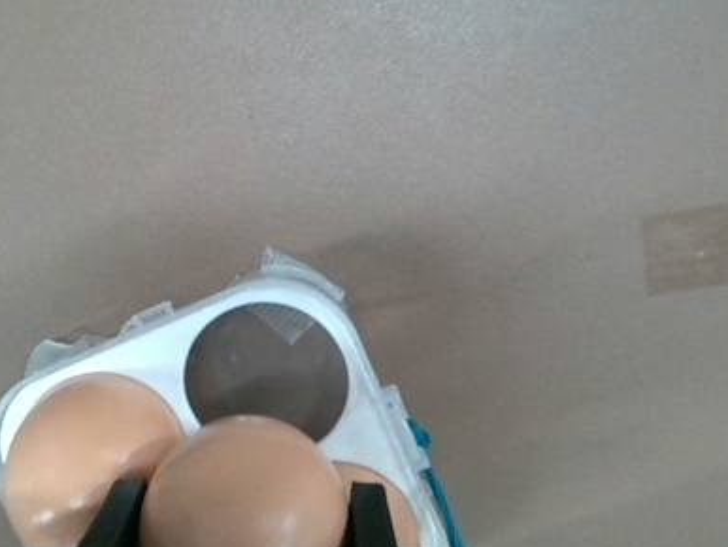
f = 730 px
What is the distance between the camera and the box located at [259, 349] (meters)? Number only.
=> 0.192
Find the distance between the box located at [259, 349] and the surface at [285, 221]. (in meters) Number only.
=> 0.039
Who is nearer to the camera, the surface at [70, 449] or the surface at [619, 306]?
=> surface at [70, 449]
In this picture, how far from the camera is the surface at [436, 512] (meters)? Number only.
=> 0.192
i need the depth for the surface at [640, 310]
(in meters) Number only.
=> 0.219
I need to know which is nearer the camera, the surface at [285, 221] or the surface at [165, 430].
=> surface at [165, 430]
